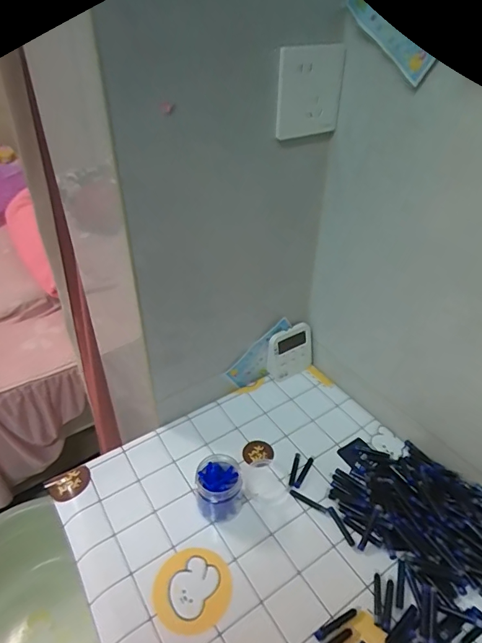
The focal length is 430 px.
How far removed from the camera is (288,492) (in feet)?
1.69

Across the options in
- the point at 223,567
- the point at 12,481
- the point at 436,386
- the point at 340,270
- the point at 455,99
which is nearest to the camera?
the point at 455,99

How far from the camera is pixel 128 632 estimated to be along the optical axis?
0.40 metres

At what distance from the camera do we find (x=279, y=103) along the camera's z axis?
0.46 metres

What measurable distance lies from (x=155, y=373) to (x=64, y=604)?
0.89m

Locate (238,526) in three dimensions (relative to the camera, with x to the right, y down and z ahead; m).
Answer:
(-0.002, 0.232, 0.483)

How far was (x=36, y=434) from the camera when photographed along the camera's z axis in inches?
40.39

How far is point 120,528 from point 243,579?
0.15 meters

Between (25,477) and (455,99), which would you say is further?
(25,477)

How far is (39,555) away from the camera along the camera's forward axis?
1108 mm

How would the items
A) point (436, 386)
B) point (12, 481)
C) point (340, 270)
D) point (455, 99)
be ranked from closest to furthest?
point (455, 99) < point (436, 386) < point (340, 270) < point (12, 481)

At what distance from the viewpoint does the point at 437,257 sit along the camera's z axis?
0.48 m

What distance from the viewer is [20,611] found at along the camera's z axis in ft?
3.58

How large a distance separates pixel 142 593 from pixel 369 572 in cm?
23.3

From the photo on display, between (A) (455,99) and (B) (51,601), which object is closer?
(A) (455,99)

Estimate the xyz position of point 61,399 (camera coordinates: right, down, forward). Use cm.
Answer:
(-43.1, 18.7, 102.8)

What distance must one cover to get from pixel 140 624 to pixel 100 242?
1.11 m

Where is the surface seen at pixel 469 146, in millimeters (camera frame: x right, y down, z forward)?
(215, -164, 402)

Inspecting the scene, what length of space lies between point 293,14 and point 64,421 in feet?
3.17

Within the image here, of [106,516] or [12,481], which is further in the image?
[12,481]

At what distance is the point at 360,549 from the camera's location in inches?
18.20

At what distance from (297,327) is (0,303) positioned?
0.88m

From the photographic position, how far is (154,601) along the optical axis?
421 mm
